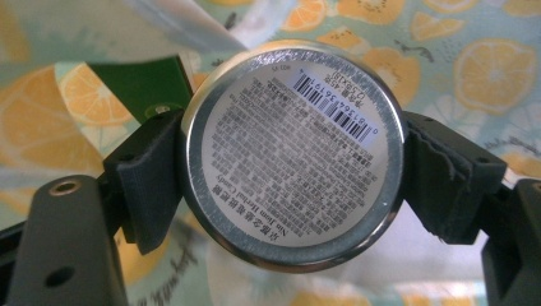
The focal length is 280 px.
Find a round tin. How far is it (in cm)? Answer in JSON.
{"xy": [294, 124], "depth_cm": 7.4}
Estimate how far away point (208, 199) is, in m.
0.073
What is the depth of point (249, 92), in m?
0.073
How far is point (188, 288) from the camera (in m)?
0.142
